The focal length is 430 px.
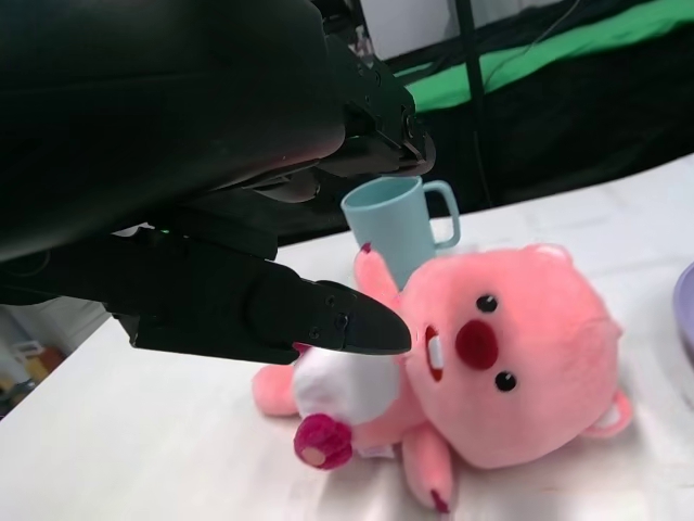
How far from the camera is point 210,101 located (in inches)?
2.50

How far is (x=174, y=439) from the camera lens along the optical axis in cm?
34.9

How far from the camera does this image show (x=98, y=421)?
0.408 meters

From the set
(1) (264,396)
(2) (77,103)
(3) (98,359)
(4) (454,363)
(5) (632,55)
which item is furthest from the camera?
(5) (632,55)

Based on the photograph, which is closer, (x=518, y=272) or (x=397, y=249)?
(x=518, y=272)

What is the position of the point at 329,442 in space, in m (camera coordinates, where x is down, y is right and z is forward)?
(0.095, -0.013, 0.225)

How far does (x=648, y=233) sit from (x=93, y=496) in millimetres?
525

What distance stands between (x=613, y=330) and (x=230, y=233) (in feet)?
0.684

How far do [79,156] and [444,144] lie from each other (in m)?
0.817

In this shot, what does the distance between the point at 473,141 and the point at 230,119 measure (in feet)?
2.678

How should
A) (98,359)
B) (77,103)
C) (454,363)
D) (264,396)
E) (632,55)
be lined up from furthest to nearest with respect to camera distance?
(632,55) → (98,359) → (264,396) → (454,363) → (77,103)

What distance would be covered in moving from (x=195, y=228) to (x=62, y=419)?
0.447 metres

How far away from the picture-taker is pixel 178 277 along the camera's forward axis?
3.87 inches

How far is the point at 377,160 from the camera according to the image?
129 mm

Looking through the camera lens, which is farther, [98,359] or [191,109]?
[98,359]

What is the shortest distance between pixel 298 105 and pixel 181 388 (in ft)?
1.298

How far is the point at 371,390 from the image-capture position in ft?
0.750

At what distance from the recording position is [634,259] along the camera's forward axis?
373 mm

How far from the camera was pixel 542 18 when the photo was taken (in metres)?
1.030

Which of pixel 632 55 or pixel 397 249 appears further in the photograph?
pixel 632 55

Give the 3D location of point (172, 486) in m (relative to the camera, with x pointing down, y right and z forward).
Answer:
(0.163, -0.130, 0.308)

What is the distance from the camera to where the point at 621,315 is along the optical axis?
1.050ft

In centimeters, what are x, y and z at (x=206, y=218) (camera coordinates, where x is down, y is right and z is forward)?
(-1.0, -3.6, 10.7)
